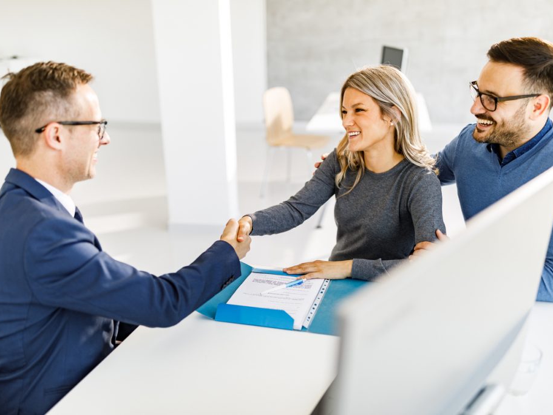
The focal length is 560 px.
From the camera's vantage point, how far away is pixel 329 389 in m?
1.30

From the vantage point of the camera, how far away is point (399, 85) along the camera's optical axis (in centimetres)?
187

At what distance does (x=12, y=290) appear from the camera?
4.02 ft

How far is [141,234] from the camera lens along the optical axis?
3990 mm

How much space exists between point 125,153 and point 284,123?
7.31ft

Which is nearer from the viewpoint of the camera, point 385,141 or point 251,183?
point 385,141

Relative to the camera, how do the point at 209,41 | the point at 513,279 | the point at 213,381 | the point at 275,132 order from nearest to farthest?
the point at 513,279
the point at 213,381
the point at 209,41
the point at 275,132

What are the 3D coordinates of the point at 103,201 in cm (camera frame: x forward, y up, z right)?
(470, 5, -145)

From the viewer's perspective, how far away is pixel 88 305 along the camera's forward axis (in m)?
1.23

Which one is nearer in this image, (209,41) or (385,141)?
(385,141)

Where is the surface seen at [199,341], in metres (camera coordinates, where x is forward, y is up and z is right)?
(1.41, -0.34, -0.19)

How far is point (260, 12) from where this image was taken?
6785 mm

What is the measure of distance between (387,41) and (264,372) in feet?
19.7

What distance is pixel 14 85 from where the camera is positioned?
1300 millimetres

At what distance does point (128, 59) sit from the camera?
23.4 ft

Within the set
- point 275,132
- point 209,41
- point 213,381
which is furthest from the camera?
point 275,132

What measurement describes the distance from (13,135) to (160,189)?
369 cm

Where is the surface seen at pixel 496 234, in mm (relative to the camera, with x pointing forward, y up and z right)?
(715, -35, 285)

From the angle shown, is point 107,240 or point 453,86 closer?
point 107,240

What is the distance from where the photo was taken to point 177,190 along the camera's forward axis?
3.95 metres

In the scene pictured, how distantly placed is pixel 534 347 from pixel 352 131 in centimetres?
90

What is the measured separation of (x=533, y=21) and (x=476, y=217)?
21.0 feet

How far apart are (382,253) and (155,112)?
584 centimetres
